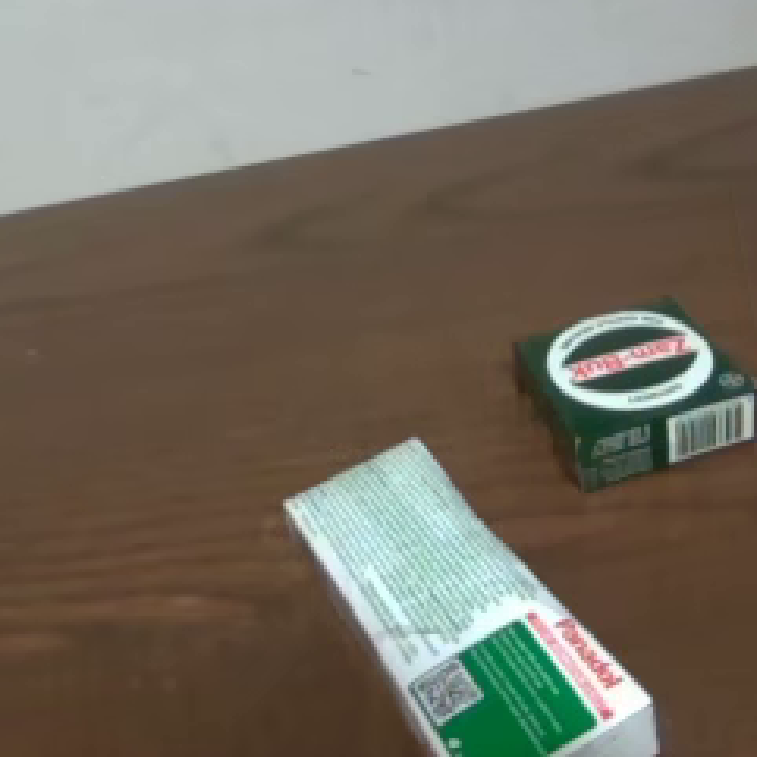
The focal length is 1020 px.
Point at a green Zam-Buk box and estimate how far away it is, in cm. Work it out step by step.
Position in the image: (645, 397)
Edges: (544, 419), (730, 360)
Apparent size = sqrt((730 - 544)^2 + (419 - 360)^2) = 195 px
Actual size: about 6.5 cm
Distance = focal length * actual size / apparent size = 1020 * 6.5 / 195 = 34.0 cm
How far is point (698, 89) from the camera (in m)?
0.584
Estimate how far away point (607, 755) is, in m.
0.240
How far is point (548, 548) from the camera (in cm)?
32.1
